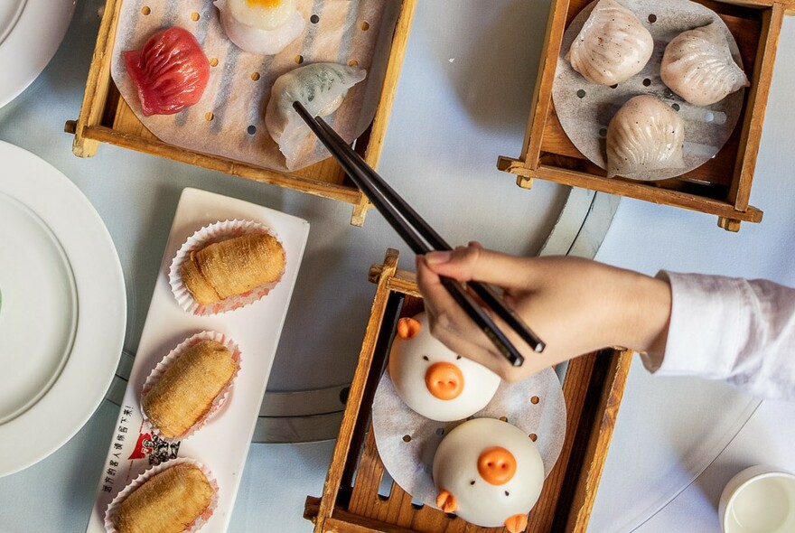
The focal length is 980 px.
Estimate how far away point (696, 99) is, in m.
0.594
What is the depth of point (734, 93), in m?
0.597
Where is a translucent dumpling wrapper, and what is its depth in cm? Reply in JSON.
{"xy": [313, 98], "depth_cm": 59.3}
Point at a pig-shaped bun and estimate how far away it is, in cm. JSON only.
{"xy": [436, 374], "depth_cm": 56.0}
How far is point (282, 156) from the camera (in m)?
0.614
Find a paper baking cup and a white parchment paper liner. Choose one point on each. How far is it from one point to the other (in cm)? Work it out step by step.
Paper baking cup: at (203, 242), depth: about 63.0 cm
White parchment paper liner: at (426, 434), depth: about 59.9 cm
Offset across the image: about 18.4 cm
Depth offset = 63.0 - 59.9 = 3.1 cm
Total distance = sqrt(offset across the image^2 + depth offset^2) = sqrt(18.4^2 + 3.1^2) = 18.7 cm
